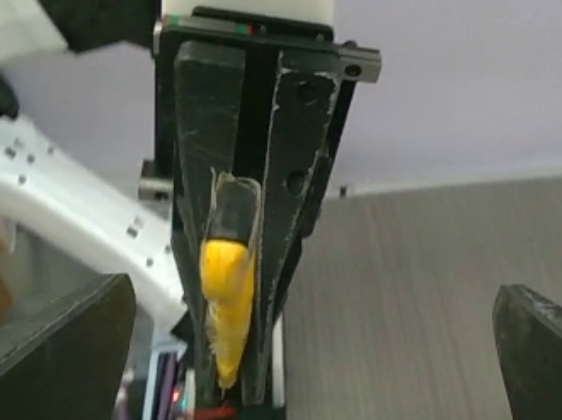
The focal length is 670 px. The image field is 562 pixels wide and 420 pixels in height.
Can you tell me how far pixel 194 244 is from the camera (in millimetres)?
236

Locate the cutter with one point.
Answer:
(222,293)

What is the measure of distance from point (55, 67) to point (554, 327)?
28.31 inches

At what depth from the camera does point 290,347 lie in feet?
2.091

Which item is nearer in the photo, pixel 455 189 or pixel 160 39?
pixel 160 39

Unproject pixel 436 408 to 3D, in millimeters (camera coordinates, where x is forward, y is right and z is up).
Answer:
(574, 137, -174)

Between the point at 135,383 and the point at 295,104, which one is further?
the point at 135,383

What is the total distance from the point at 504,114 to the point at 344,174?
0.209 meters

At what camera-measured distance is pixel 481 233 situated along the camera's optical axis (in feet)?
2.333

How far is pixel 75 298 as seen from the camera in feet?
0.416

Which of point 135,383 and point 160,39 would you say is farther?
point 135,383

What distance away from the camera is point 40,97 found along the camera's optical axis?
2.529 feet

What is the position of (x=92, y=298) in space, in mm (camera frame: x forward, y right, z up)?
(129, -36, -17)

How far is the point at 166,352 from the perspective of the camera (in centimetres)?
65.1

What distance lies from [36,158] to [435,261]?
15.81 inches

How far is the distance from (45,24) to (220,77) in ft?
0.554

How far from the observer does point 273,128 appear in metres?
0.225

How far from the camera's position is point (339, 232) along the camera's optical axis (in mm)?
738
